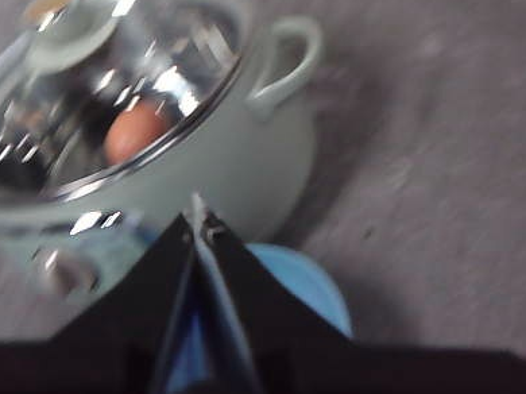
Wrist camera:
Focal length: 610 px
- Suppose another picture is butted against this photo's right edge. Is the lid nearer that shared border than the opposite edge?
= no
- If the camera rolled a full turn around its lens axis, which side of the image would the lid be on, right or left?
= left
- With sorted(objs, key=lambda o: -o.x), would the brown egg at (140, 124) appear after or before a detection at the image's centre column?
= after
